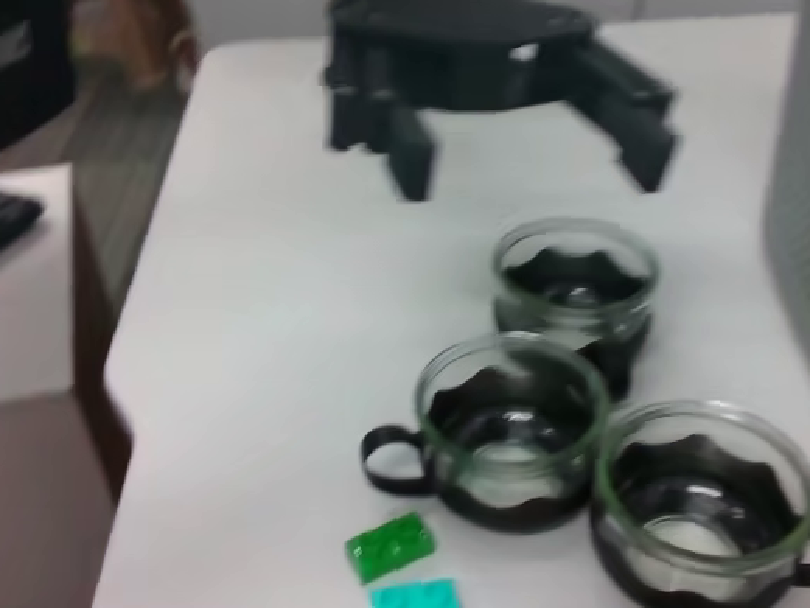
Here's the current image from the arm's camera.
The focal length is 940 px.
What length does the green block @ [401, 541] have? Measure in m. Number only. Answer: 0.032
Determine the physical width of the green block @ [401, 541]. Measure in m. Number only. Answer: 0.019
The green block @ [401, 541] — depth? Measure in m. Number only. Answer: 0.363
